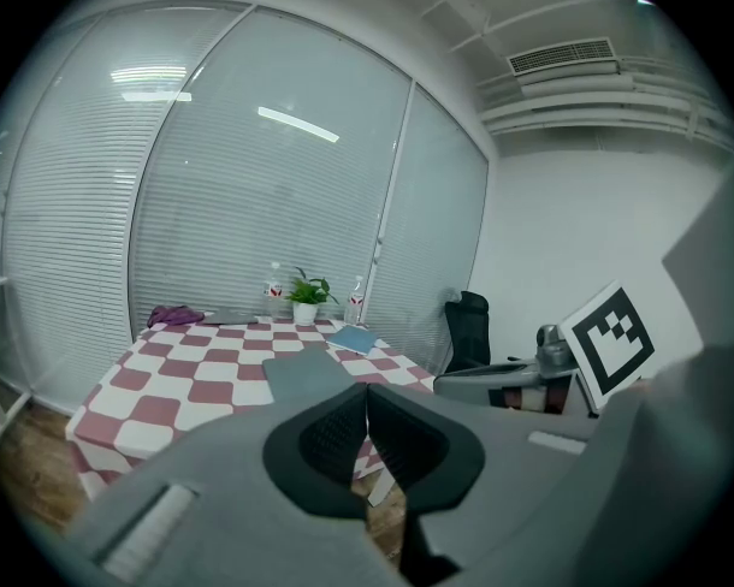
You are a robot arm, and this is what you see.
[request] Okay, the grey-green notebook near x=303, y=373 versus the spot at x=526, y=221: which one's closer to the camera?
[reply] the grey-green notebook near x=303, y=373
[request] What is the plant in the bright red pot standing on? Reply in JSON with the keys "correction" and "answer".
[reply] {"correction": "The pot is white, not bright red.", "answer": "a table"}
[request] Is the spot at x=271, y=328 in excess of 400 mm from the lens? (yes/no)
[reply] yes
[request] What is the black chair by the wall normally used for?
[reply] It is normally used for sitting on, such as when working at a desk.
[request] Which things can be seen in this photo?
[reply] The photo shows a table with a checked cloth, a potted plant, two clear bottles, flat notebook-like items, a purple cloth, an office chair, a black-and-white marker and a gripper.
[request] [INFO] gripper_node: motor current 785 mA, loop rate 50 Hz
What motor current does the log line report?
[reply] The log line reports a motor current of 785 mA.
